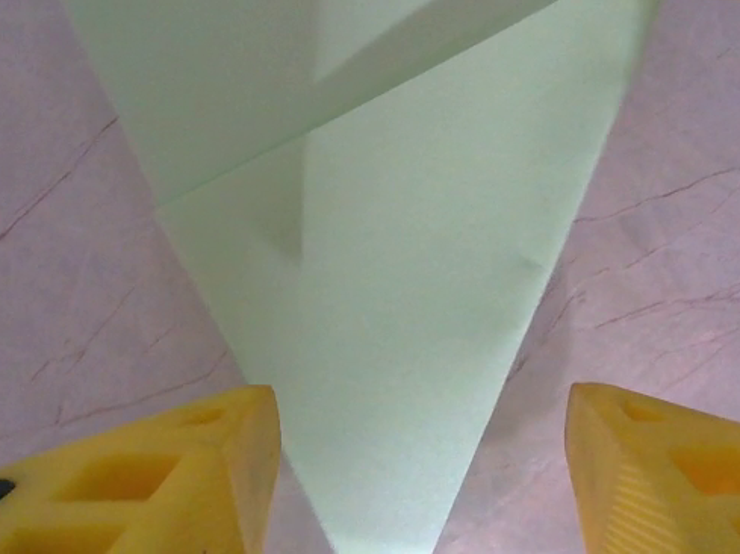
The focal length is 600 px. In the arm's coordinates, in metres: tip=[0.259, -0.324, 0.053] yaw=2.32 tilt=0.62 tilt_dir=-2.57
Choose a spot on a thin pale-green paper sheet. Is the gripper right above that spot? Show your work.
Thin pale-green paper sheet: pixel (356, 40)
Spot straight below the gripper: (401, 383)
Error right in the picture ≈ -0.010 m
Error up in the picture ≈ 0.072 m
Picture right, in the arm's axes = (cos(yaw), sin(yaw)) = (cos(2.32), sin(2.32)) = (-0.681, 0.732)
Picture up, in the arm's axes = (-sin(yaw), cos(yaw)) = (-0.732, -0.681)
Move = error right × picture right + error up × picture up = -0.010 × (-0.681, 0.732) + 0.072 × (-0.732, -0.681) = (-0.046, -0.056) m
Target = tip + move = (0.259, -0.324) + (-0.046, -0.056) = (0.213, -0.380) m
Length of the move = √((-0.046)² + (-0.056)²) = 0.072 m
Lined up (within 0.02 m)? 0.072 ≥ 0.02, so no
